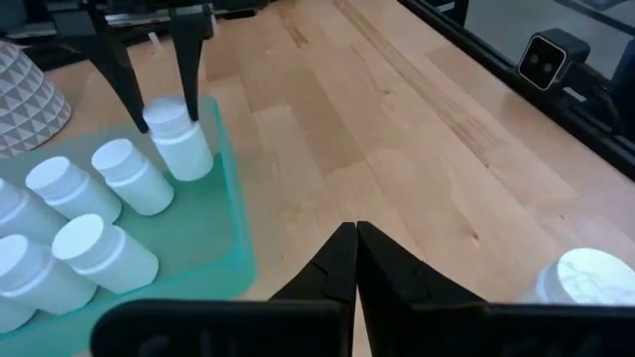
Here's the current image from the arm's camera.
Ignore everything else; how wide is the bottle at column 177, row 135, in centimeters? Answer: 3.7 cm
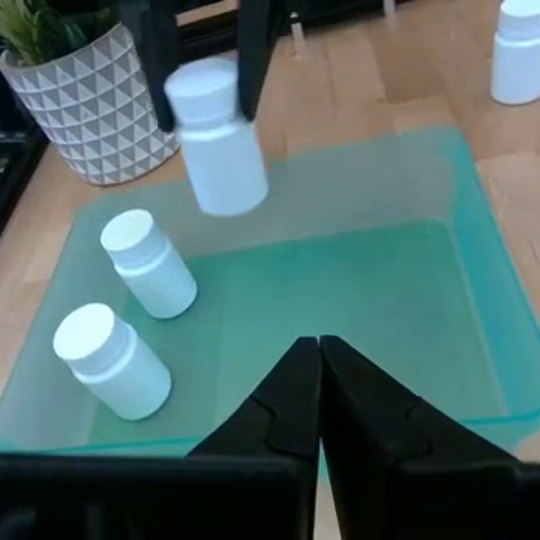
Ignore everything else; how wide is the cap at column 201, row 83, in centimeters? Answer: 3.2 cm
